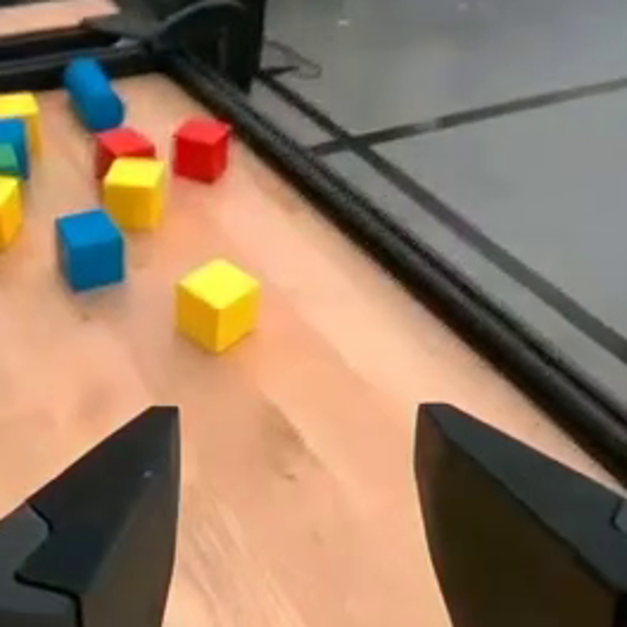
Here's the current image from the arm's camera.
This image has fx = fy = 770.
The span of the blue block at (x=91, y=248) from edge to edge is 34 mm.
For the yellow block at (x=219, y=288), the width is 43 mm.
